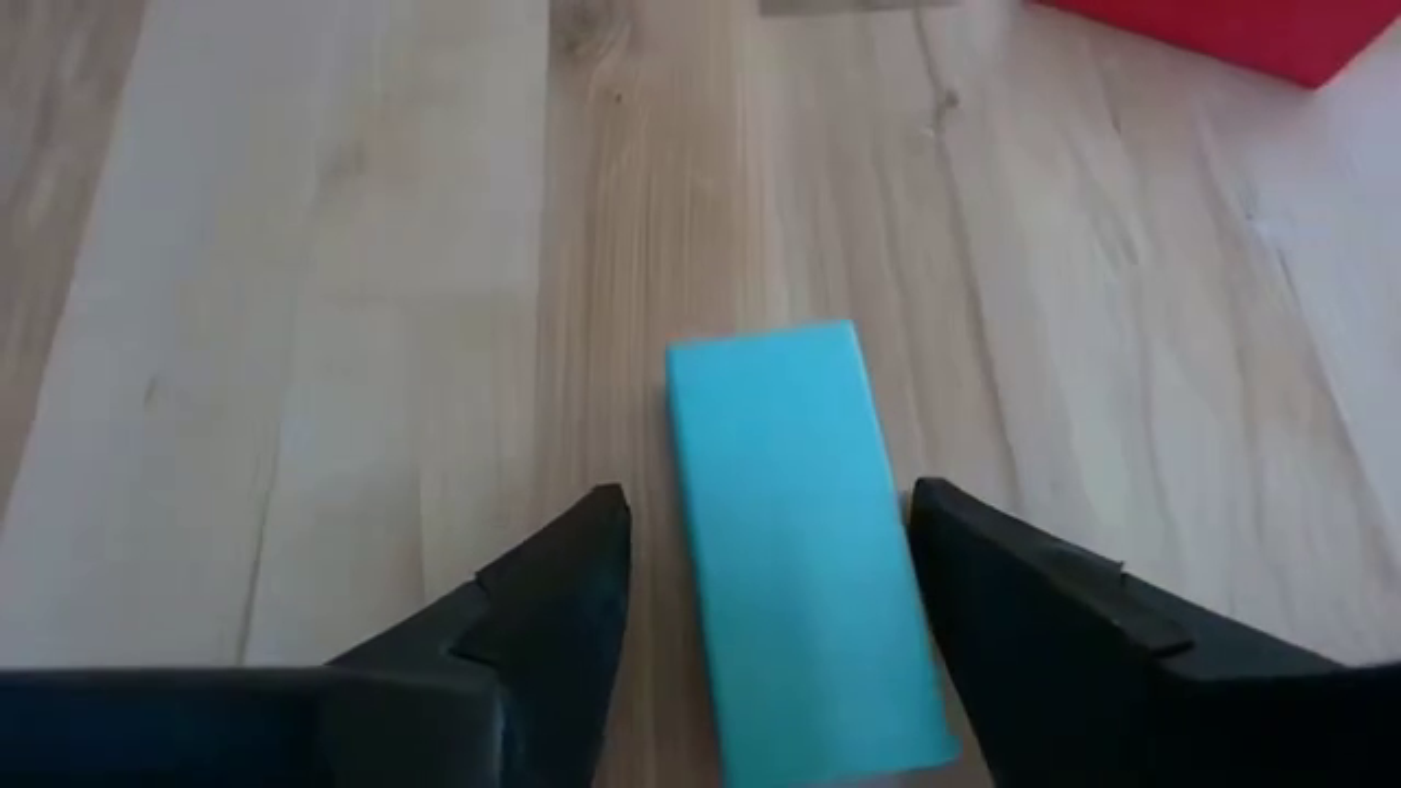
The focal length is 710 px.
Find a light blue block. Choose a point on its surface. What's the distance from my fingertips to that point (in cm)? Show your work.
Where the fingertips would meet: at (778, 518), depth ≈ 10.9 cm
Light blue block: at (824, 686), depth ≈ 8.3 cm
Ahead = object depth - fingertip depth = 8.3 - 10.9 = -2.6 cm
Right of the fingertips ≈ 0.3 cm
Down from the fingertips ≈ 1.5 cm
Straight-line distance = sqrt(ahead^2 + right^2 + down^2) = sqrt((-2.6)^2 + 0.3^2 + 1.5^2) = 3.0 cm
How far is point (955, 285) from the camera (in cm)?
11.6
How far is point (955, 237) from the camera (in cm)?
11.9
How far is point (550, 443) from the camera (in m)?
0.110
